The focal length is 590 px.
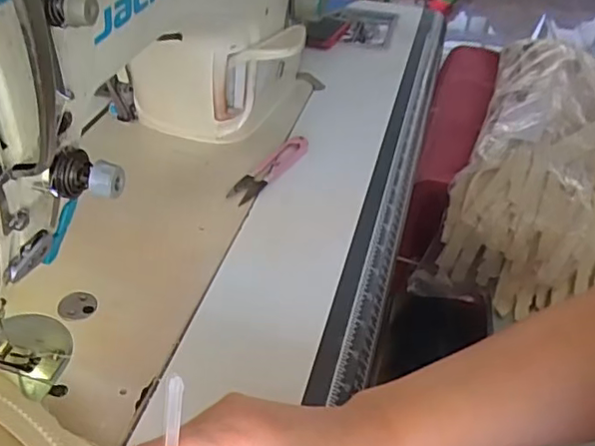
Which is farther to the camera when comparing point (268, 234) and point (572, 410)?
point (268, 234)

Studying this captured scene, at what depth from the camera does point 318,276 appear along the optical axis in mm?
407

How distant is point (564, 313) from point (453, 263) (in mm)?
464

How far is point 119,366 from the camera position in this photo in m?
0.340

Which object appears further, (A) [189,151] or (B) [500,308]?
(B) [500,308]

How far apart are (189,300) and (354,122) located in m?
0.281

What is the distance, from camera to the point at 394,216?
0.477m

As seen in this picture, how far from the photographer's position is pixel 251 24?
0.453 m

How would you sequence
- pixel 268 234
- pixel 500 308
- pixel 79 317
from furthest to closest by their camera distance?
pixel 500 308 > pixel 268 234 > pixel 79 317

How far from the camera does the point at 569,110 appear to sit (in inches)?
35.85

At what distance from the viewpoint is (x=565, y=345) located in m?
0.319

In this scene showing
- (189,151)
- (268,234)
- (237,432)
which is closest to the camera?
(237,432)

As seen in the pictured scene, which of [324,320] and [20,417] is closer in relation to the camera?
[20,417]

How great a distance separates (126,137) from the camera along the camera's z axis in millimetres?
536

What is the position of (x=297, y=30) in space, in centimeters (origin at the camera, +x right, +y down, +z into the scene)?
(-0.2, -15.4, 48.6)

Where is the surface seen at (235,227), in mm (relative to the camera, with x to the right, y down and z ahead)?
(-47, 4, 444)

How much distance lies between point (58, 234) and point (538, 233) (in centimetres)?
61.6

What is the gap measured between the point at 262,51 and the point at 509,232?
0.449 metres

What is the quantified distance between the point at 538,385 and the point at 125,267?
26.5 cm

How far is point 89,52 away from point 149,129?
0.854ft

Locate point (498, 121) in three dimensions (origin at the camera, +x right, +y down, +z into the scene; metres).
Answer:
(0.285, -0.145, 0.891)

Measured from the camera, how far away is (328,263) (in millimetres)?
413

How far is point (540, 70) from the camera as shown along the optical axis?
99.6 centimetres
